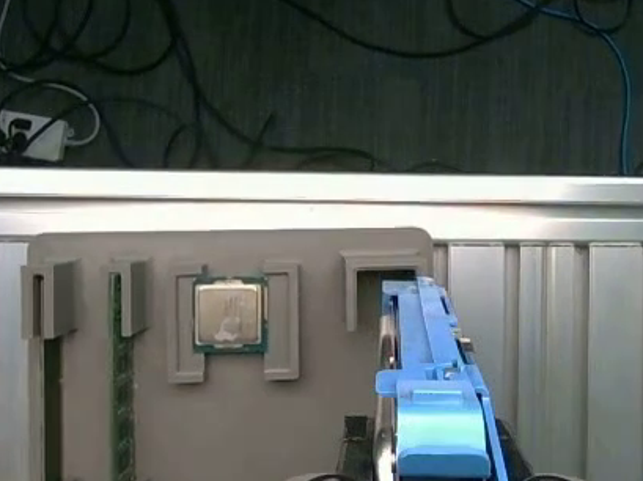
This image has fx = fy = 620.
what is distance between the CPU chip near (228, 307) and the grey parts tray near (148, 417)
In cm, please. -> 7.2
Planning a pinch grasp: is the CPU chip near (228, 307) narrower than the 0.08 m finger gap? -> yep
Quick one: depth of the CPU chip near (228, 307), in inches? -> 12.2
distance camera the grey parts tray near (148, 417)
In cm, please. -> 31.5
